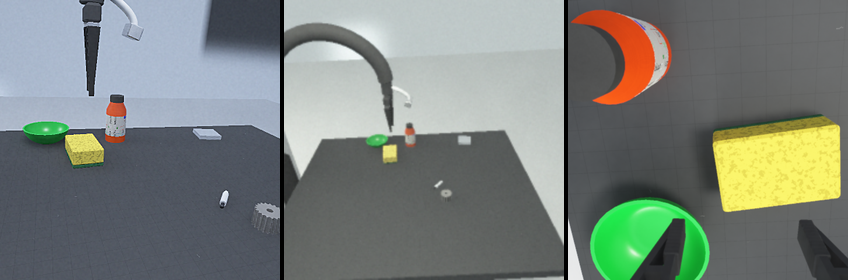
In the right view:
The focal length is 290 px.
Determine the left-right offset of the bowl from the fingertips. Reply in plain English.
The sideways correction needed to align the end effector with the bowl is 0.08 meters to the left.

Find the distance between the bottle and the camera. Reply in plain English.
The camera sees the bottle at a depth of 0.11 meters.

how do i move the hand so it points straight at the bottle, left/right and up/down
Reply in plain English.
You point straight at the bottle after moving 0.05 meters to the left and 0.07 meters up.

